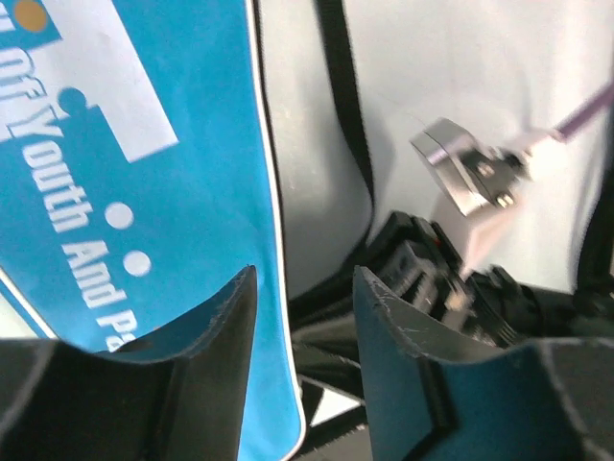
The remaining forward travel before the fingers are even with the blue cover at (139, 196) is 1.9 inches.
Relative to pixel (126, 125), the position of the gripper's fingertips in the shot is lower.
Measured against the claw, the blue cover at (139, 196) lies left.
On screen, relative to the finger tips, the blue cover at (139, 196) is higher.
